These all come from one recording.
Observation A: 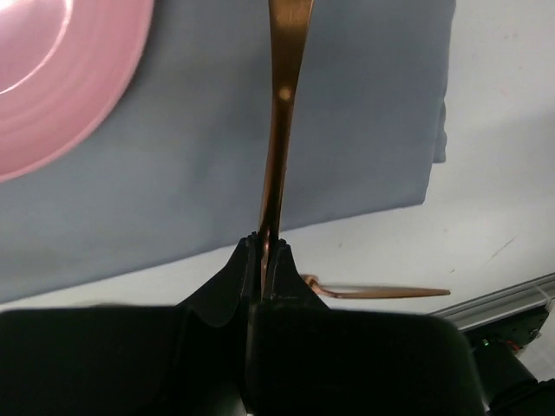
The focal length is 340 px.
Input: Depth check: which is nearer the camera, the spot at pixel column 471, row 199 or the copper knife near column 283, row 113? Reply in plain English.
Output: The copper knife near column 283, row 113 is closer.
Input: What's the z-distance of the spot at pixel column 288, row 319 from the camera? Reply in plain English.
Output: About 3.4cm from the camera.
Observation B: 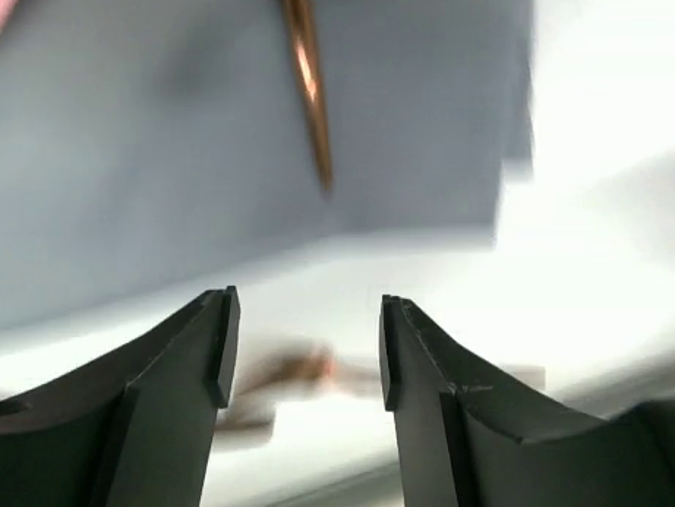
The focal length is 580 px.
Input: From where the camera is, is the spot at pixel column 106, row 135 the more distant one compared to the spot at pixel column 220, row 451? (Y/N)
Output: N
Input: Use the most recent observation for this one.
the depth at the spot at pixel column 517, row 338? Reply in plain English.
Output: Roughly 33.8cm.
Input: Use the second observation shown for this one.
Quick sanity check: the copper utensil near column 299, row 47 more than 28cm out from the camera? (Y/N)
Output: N
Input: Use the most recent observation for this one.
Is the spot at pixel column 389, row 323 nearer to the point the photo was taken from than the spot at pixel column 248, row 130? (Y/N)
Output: Y
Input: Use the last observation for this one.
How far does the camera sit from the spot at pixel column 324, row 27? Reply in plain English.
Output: Maybe 18.1cm.
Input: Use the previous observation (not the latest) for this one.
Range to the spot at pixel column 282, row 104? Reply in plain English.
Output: Approximately 10.3cm.
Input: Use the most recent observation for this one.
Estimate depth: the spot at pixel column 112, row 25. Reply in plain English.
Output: Looks like 16.1cm.
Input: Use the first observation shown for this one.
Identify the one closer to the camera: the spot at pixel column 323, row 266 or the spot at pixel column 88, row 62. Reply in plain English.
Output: Pretty sure it's the spot at pixel column 88, row 62.
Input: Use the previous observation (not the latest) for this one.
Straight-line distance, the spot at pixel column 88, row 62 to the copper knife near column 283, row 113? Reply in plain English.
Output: Best guess: 9.5cm.
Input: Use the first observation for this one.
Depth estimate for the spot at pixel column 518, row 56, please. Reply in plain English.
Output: 21.3cm, roughly.
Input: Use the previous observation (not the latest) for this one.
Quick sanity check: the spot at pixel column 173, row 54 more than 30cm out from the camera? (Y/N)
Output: N
